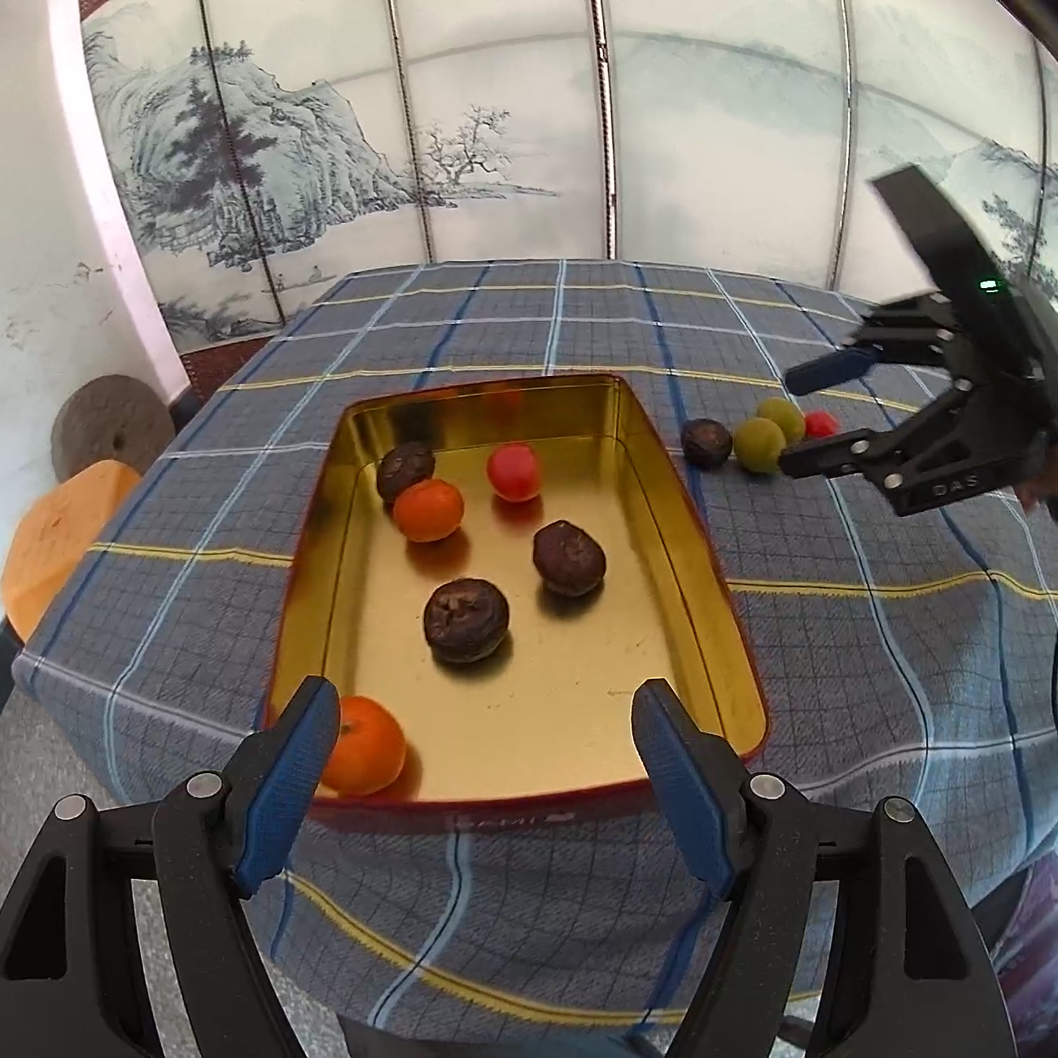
The camera sees the red fruit near column 510, row 468 at a depth of 27 cm.
In reality, the orange fruit near column 429, row 509 is 4 cm wide.
The span of the red fruit near column 510, row 468 from edge to edge is 3 cm.
